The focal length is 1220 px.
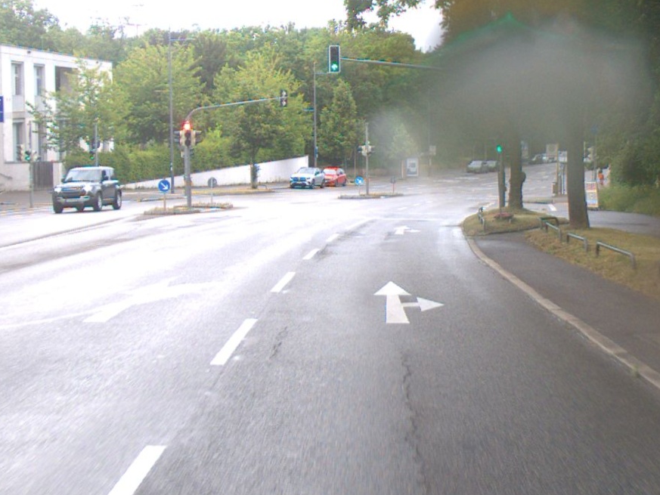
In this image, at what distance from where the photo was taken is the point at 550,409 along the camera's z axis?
8237 millimetres

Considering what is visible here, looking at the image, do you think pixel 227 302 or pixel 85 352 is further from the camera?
pixel 227 302

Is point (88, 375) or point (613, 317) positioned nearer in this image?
point (88, 375)

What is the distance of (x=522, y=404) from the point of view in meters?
8.33

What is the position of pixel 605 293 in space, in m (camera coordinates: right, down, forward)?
(3.57, 0.57, 15.70)

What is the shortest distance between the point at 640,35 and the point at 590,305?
19.5m

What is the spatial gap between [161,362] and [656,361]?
406cm

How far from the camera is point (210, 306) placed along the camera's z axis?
14.5 metres

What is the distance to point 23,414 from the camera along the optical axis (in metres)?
8.16

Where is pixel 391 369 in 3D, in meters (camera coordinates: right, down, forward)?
(0.50, 0.93, 9.89)

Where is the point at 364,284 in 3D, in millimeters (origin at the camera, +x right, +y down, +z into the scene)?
(493, 503, 17610)

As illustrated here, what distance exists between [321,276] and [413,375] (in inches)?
368

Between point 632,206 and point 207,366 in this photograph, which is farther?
point 632,206

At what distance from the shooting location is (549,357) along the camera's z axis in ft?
34.3

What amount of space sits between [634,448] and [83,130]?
73.4 metres

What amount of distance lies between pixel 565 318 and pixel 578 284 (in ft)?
13.1

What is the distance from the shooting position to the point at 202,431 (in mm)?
7563

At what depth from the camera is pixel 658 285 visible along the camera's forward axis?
1555cm

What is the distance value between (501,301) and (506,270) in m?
3.95

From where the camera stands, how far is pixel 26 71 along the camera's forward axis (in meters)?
79.1

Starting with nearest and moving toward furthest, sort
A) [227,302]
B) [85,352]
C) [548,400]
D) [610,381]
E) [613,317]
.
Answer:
1. [548,400]
2. [610,381]
3. [85,352]
4. [613,317]
5. [227,302]

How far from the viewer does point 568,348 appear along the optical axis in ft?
35.9

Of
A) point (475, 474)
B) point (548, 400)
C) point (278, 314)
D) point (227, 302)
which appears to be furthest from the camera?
point (227, 302)
